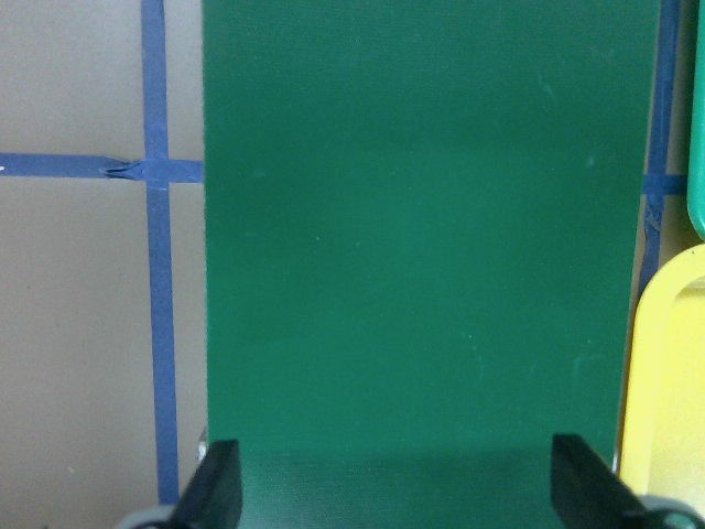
The camera is separated from point <338, 311> by 0.18m.
Going straight from point <360, 99> to point <338, 311> covers 0.07m.
The range from the camera to point <87, 456> is 0.24m.
distance from point <76, 120> to point <259, 212> is roughly 0.11m
Between point <393, 479> and point <47, 455>, the one lying at greater depth is point <47, 455>.
Relative to the camera, point <76, 120> sits at a depth of 0.22m.
Measured from the camera, point <360, 99> is 0.17m away.
Along the camera's viewing axis, point <259, 212> is 0.17m out.
